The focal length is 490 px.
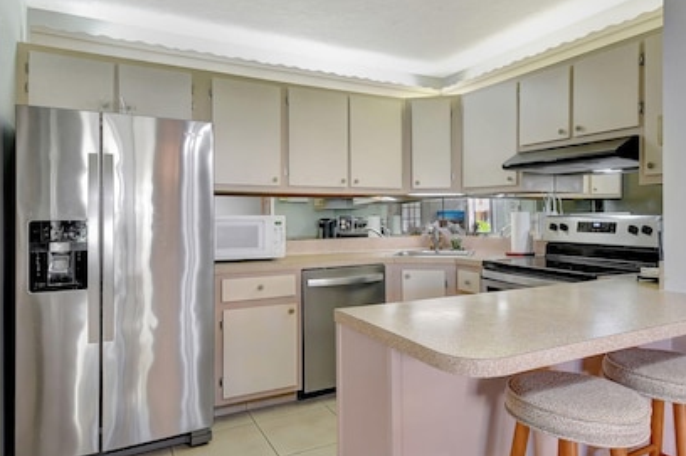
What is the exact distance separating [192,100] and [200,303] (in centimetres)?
126

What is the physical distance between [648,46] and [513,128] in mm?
961

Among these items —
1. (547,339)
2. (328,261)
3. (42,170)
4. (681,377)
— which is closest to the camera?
(547,339)

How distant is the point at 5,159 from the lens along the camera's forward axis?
7.73 feet

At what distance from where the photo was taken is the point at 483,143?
342cm

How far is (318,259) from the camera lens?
3288mm

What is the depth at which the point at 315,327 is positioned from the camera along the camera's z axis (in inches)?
124

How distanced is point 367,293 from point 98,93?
2.01 m

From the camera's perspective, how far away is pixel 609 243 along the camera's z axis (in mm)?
2645

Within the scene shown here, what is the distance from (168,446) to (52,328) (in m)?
0.86

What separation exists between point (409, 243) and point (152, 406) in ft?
7.56

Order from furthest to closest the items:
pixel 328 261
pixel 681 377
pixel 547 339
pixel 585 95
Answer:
pixel 328 261 → pixel 585 95 → pixel 681 377 → pixel 547 339

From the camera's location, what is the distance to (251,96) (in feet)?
10.4

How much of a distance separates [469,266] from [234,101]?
1855 mm

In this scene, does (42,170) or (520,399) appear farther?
(42,170)

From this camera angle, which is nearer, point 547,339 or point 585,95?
point 547,339

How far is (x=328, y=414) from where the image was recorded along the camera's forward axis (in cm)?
298

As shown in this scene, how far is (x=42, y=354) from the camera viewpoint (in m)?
2.29

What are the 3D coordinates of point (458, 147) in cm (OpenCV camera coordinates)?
(89, -62, 366)

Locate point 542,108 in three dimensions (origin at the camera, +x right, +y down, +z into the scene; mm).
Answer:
(1253, -750, 2957)

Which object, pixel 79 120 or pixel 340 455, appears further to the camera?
pixel 79 120

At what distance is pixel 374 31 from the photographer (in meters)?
3.27

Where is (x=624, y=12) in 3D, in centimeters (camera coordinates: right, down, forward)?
(166, -127, 273)
